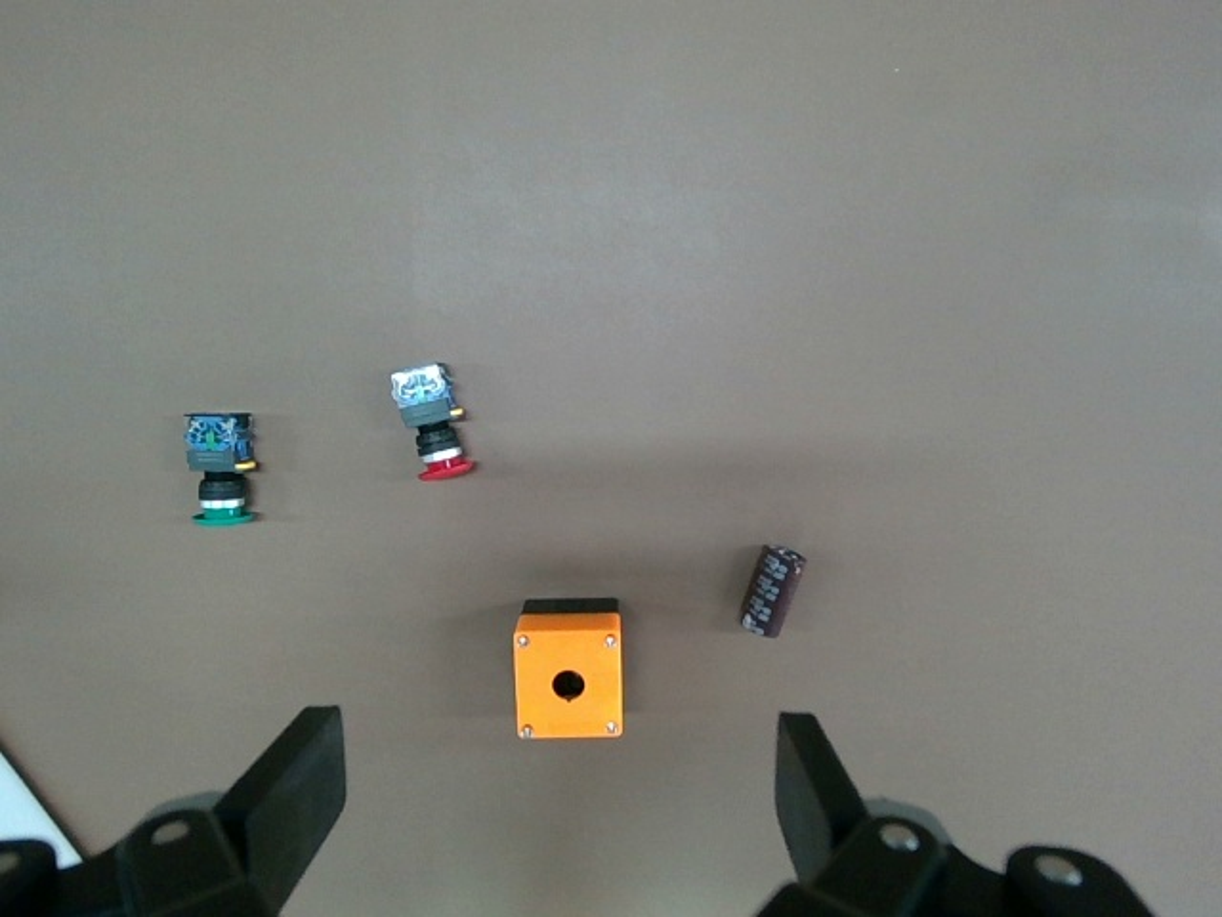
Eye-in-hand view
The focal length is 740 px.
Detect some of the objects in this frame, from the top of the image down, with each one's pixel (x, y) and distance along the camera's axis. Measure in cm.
- black cylindrical capacitor: [778, 574], 52.8 cm
- orange control box: [568, 654], 49.8 cm

